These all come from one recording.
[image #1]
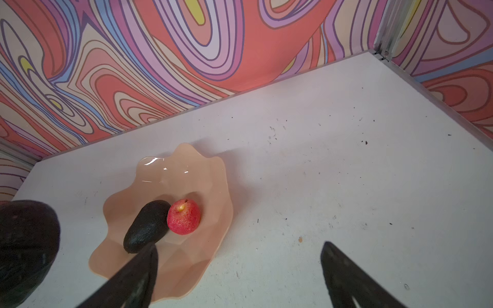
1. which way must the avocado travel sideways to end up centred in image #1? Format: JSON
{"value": "right"}
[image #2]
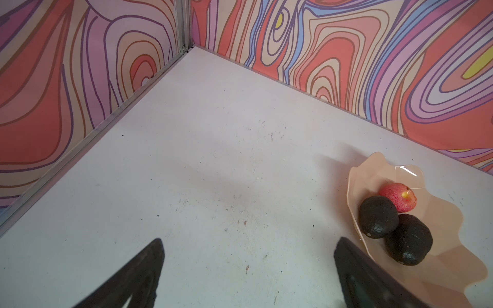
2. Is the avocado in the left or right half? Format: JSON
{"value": "right"}
